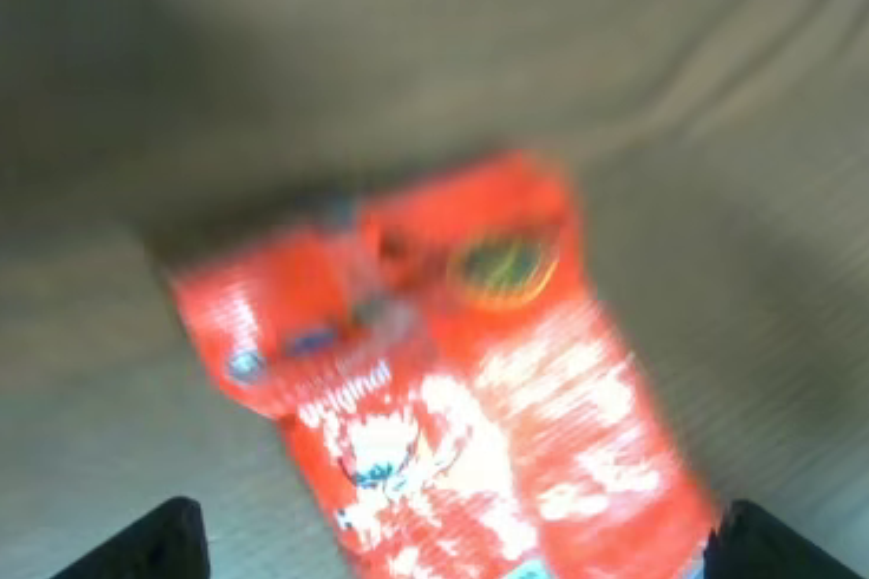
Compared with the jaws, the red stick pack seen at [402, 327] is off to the left.
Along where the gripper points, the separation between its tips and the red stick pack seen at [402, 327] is 10.2 centimetres.
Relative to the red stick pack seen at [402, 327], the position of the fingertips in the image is lower.
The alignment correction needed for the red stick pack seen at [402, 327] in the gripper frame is 1.2 centimetres left and 2.8 centimetres down.
